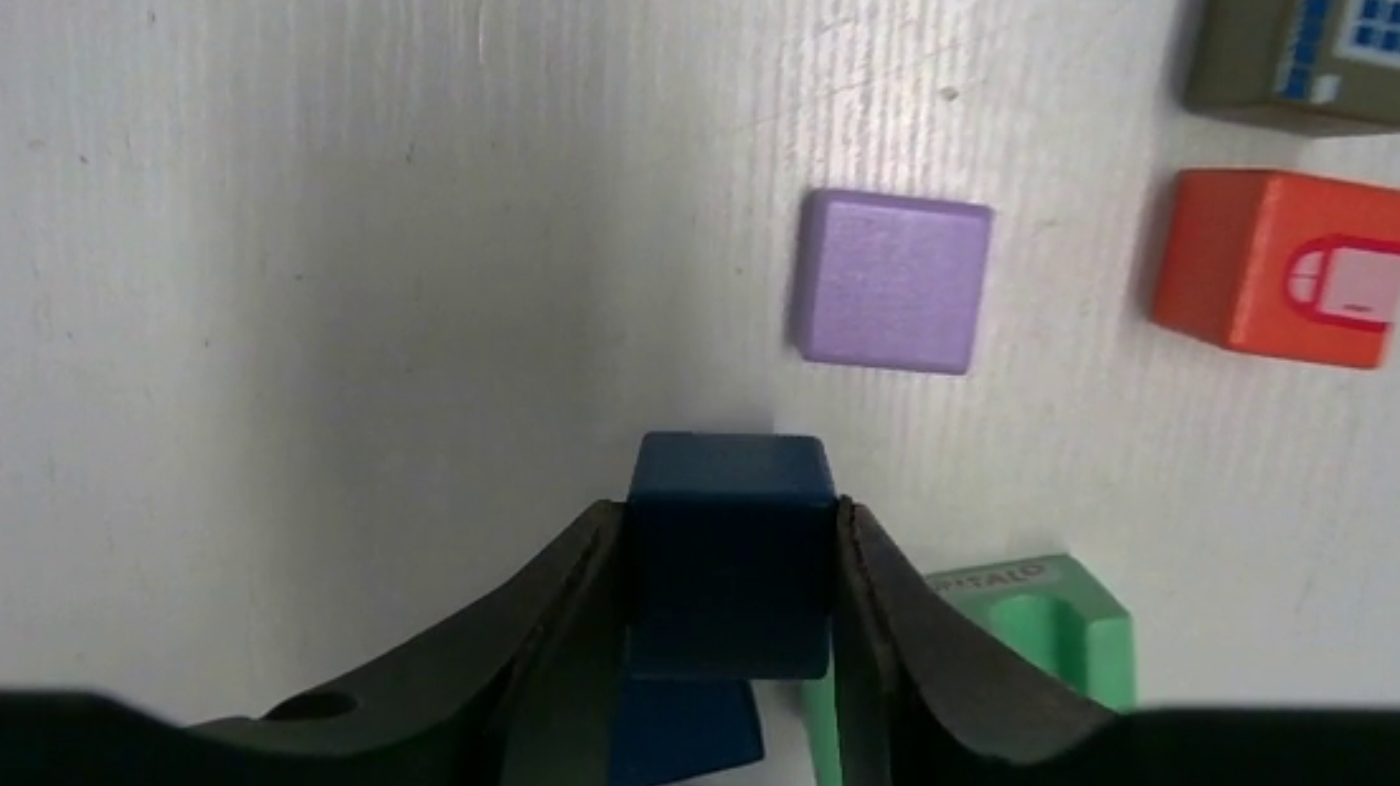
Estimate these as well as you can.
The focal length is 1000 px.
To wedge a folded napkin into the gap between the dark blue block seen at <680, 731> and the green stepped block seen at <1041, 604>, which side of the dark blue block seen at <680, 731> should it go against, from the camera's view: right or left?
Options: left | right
right
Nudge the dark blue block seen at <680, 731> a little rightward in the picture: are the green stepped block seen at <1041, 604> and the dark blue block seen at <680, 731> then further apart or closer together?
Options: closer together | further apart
closer together
